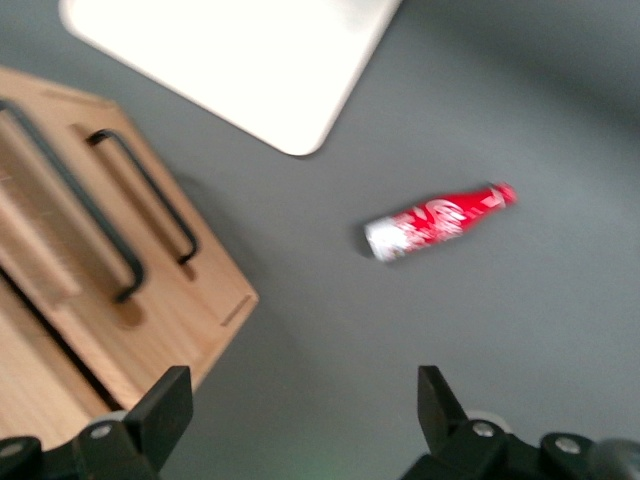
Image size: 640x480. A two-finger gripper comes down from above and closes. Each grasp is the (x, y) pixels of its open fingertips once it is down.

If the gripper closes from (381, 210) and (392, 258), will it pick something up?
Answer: No

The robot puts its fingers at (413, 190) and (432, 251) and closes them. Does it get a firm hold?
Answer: Yes

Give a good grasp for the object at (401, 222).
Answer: [[429, 192], [445, 239]]

